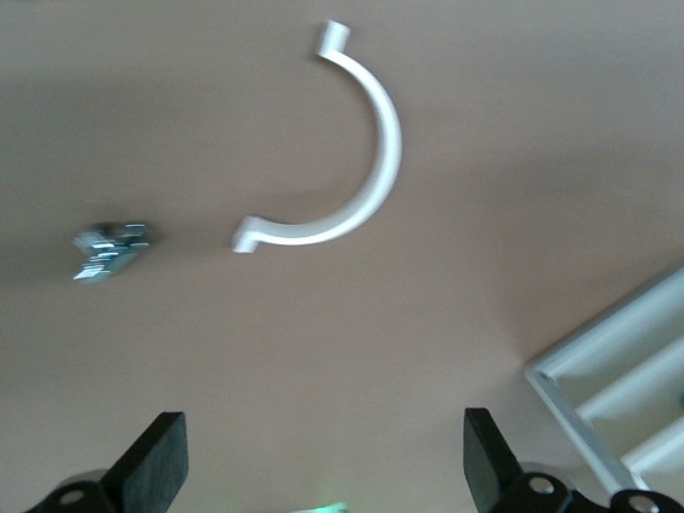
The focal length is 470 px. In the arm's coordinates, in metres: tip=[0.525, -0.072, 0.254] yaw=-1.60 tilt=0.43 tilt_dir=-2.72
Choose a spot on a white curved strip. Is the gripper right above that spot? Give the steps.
White curved strip: pixel (389, 153)
Where the gripper would land: (281, 178)
Offset right in the picture ≈ 0.088 m
Offset up in the picture ≈ 0.019 m
Picture right, in the arm's axes = (cos(yaw), sin(yaw)) = (cos(-1.60), sin(-1.60)) = (-0.029, -1.000)
Picture up, in the arm's axes = (-sin(yaw), cos(yaw)) = (1.000, -0.029)
Move = offset right × picture right + offset up × picture up = 0.088 × (-0.029, -1.000) + 0.019 × (1.000, -0.029) = (0.016, -0.089) m
Goal = tip + move = (0.525, -0.072) + (0.016, -0.089) = (0.541, -0.161) m
Length of the move = √(0.016² + (-0.089)²) = 0.090 m
Lined up (within 0.02 m)? 0.090 ≥ 0.02, so no
